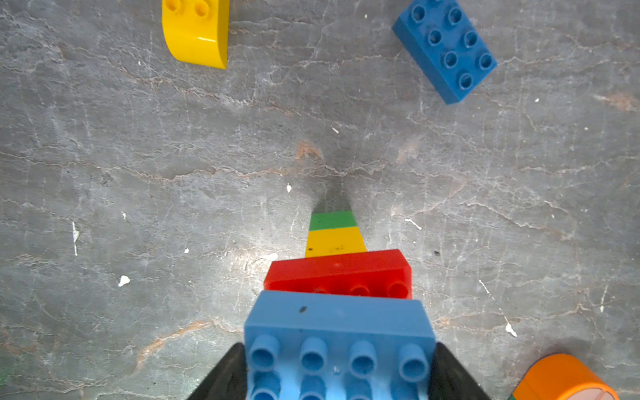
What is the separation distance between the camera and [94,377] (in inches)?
9.27

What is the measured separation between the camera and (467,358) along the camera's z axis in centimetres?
23.0

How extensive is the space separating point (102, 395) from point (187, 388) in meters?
0.073

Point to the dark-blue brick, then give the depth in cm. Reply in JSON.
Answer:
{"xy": [445, 38], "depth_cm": 16.0}

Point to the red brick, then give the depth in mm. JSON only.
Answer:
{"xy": [339, 270], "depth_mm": 115}

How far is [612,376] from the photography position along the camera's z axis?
0.233 metres

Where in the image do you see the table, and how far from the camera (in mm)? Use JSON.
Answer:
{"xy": [127, 169], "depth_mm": 198}

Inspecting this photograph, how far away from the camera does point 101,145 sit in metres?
0.195

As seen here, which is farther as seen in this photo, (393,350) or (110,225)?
(110,225)

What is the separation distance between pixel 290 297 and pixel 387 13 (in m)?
0.178

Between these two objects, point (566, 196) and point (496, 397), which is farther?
point (496, 397)

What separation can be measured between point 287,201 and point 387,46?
0.409 ft

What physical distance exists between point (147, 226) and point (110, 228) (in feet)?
0.090

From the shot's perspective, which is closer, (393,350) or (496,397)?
(393,350)

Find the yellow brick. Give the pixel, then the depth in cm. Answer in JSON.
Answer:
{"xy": [335, 241], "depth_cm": 15.1}

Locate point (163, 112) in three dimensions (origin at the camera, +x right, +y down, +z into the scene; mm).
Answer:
(-107, -57, 190)

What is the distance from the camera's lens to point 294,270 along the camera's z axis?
0.119 m

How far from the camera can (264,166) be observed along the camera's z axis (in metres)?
0.197

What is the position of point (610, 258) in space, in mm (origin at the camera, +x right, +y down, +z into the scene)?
(252, 47, 208)

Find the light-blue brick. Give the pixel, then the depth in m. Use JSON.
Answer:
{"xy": [339, 319], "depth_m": 0.088}

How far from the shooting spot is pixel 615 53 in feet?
0.576

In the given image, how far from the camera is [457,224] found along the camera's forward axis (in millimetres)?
204
